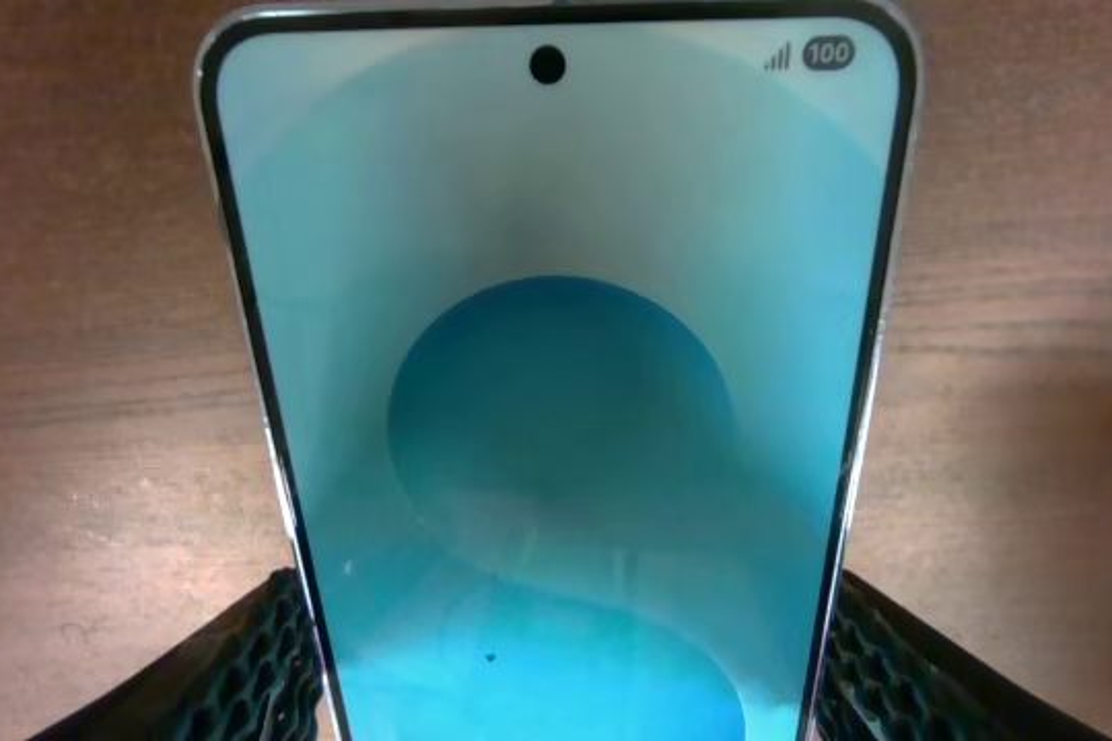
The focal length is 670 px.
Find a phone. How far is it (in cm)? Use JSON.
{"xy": [561, 196], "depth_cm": 6.9}
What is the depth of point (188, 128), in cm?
19.0
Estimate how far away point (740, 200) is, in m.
0.07
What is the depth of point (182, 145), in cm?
19.2
